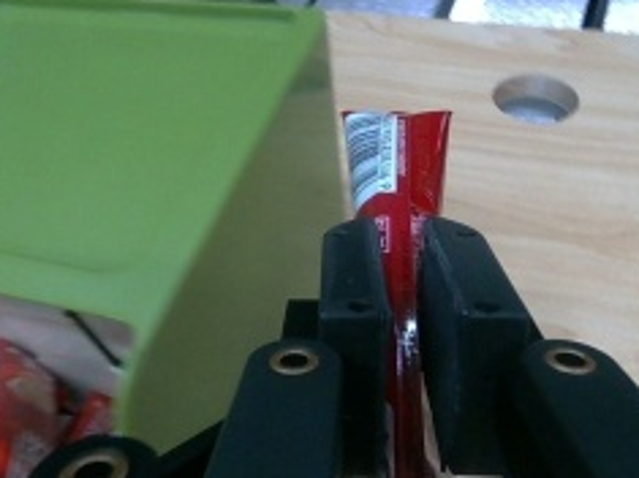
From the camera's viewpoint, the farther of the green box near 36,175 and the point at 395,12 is the point at 395,12.
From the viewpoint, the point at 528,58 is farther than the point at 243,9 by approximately 188 mm.
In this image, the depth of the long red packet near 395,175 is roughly 117 mm.
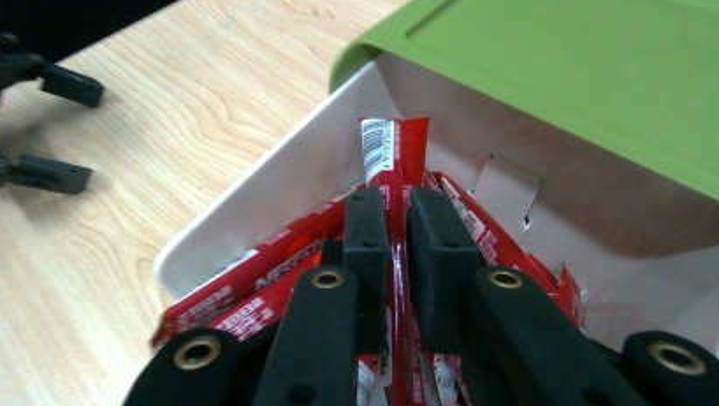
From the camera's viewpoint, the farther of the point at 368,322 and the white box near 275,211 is the white box near 275,211.
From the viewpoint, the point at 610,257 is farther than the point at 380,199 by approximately 76 mm.
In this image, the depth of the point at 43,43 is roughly 475 mm.
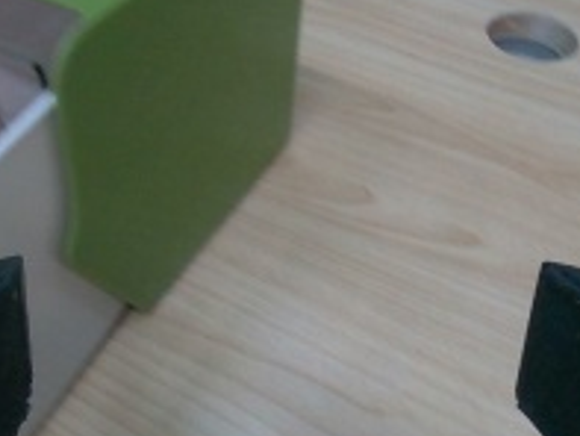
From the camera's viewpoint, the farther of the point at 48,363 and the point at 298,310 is the point at 298,310.
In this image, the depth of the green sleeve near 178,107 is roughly 204 mm.
